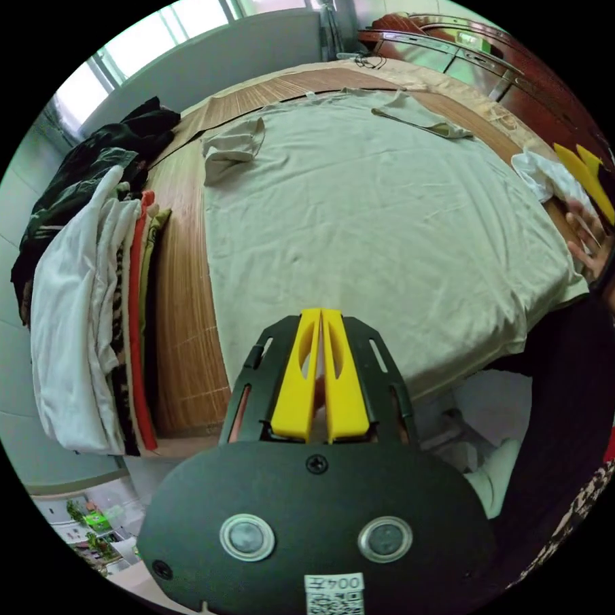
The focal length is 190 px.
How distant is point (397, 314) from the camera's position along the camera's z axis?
19.1 centimetres

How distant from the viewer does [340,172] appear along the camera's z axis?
26.6cm

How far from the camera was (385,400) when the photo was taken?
0.066 metres

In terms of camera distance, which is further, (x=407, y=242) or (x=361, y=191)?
(x=361, y=191)

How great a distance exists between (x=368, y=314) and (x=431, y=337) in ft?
0.241

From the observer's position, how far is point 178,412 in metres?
0.207

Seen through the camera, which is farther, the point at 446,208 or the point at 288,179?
the point at 288,179

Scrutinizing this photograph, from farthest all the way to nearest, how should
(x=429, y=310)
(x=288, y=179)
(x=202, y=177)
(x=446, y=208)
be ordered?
(x=202, y=177) → (x=288, y=179) → (x=446, y=208) → (x=429, y=310)

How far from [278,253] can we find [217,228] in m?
0.124

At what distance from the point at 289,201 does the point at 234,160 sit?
186mm

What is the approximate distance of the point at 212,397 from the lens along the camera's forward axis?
7.90 inches

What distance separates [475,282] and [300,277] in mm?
220

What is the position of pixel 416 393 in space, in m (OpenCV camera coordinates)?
(0.120, 0.094, 0.178)

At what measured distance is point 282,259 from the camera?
236 mm

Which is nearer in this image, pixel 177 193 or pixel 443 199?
pixel 443 199

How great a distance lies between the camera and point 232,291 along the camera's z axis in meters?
0.235

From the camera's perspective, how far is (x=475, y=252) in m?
0.190

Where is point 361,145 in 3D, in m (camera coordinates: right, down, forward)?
(0.098, -0.310, 0.282)

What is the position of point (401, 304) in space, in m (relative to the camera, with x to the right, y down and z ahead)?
(0.102, -0.004, 0.194)

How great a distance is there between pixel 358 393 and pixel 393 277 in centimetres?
16.9

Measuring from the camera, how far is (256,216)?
26.7 centimetres

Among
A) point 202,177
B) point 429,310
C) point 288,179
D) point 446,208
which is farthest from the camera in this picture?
point 202,177

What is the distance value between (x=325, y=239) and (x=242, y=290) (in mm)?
123
